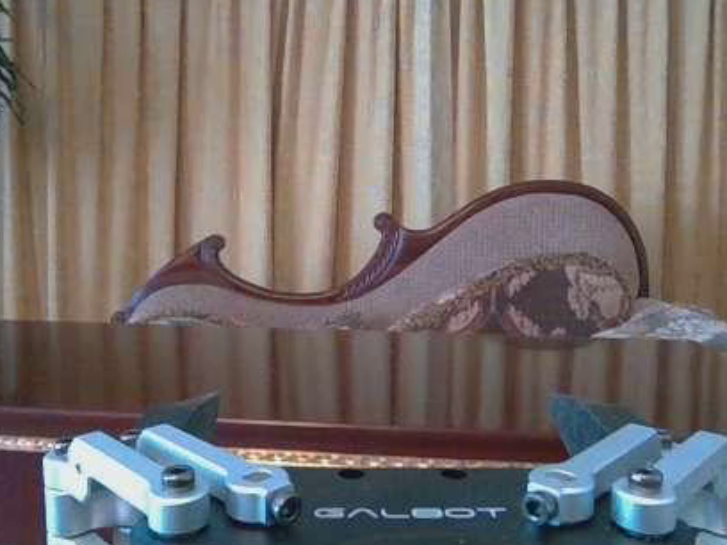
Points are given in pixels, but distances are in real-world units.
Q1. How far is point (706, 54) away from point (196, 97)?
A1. Approx. 197 cm

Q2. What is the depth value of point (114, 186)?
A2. Approx. 281 cm

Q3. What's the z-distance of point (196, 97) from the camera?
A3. Approx. 276 cm

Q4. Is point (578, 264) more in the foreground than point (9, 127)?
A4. Yes

